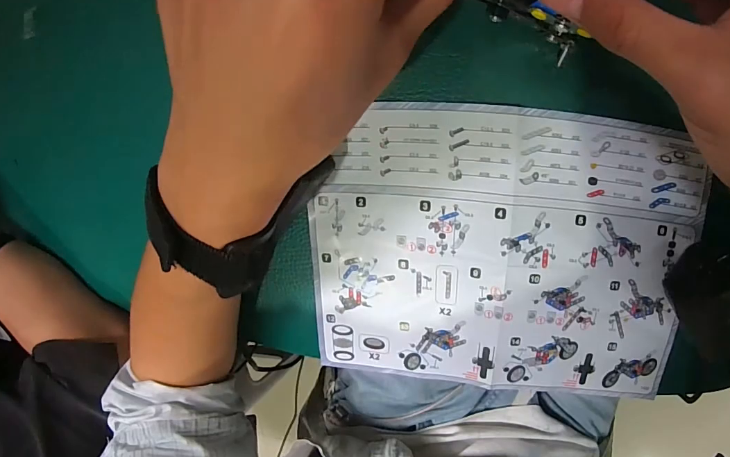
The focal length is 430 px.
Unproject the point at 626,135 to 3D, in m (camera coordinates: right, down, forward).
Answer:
(0.133, -0.053, 0.188)

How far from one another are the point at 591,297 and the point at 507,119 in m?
0.11

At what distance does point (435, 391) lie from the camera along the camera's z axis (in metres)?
0.38

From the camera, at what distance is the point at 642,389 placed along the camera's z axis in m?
0.22

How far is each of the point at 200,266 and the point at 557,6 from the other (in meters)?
0.17

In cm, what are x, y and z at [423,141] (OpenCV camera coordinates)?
(3.1, -4.6, 22.3)

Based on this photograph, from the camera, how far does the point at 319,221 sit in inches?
10.00

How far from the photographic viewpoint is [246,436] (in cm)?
29.0

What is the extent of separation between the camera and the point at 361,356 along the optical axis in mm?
274

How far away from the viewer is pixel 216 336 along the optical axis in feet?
0.80

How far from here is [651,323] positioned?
21.0 centimetres

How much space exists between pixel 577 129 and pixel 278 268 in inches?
7.73

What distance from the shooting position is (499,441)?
1.169 ft

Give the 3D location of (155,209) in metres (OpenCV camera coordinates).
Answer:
(-0.094, -0.011, 0.176)

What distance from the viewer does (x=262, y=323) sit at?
29.5cm

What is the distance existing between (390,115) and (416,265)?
0.280 ft
